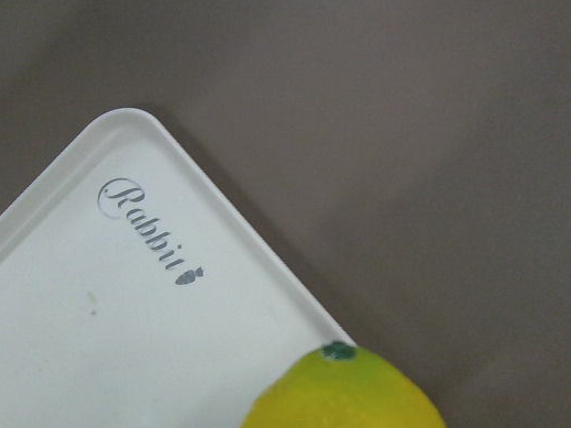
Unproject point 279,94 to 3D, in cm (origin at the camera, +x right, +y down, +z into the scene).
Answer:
(-0.3, -6.6, 28.4)

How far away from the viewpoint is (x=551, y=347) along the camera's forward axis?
21.2 centimetres

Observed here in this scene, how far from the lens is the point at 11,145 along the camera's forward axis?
339 mm

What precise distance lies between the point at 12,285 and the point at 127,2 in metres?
0.192

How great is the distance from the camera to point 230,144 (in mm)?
286

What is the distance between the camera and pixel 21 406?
0.288 meters

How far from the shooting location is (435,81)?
0.843 ft

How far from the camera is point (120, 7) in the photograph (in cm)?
33.7

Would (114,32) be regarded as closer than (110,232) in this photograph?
No

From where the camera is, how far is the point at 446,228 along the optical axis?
23.8cm

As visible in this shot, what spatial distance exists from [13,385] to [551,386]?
0.281 metres

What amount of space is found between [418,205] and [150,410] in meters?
0.172

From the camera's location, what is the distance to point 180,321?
0.268 m

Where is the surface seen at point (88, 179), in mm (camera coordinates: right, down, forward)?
(-119, -21, 310)

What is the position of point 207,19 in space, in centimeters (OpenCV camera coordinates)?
(-4.7, -11.8, 31.2)

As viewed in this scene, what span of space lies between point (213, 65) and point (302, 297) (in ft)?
0.487

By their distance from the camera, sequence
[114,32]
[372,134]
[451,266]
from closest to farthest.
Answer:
[451,266]
[372,134]
[114,32]

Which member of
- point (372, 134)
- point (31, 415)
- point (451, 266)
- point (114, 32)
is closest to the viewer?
point (451, 266)

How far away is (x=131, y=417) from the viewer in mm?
265

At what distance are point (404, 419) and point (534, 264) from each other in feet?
0.387

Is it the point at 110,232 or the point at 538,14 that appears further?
the point at 110,232

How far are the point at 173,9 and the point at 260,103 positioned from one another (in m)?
0.094
